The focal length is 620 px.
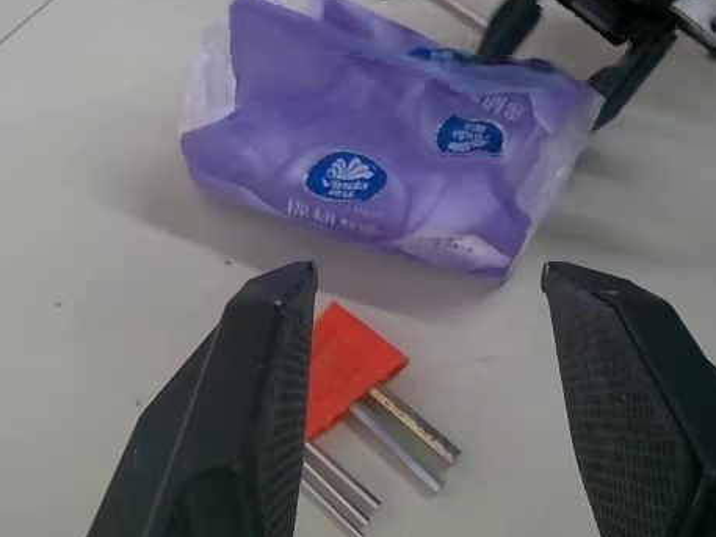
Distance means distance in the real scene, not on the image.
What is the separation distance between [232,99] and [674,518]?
18.8cm

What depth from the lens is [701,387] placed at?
0.065 meters

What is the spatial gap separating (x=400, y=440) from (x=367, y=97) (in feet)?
0.361

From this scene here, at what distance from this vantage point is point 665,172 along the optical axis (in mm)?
233

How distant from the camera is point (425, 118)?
0.200m

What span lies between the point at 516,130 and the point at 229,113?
9.7 cm

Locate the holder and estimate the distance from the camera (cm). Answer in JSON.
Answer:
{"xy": [354, 368], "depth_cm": 18.2}

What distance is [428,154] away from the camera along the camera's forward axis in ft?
0.649

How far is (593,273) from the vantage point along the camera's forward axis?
92 millimetres

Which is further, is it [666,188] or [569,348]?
[666,188]

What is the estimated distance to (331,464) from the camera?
169mm

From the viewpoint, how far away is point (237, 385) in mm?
68

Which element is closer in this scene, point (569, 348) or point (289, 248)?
point (569, 348)

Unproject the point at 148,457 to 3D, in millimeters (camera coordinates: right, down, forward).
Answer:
(-21, 19, 65)

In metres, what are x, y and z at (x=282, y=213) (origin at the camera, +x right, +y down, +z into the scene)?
(-0.025, -0.018, 0.205)

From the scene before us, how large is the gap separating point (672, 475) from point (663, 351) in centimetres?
1.4

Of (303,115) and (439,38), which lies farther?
(439,38)

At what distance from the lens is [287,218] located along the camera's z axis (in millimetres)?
206
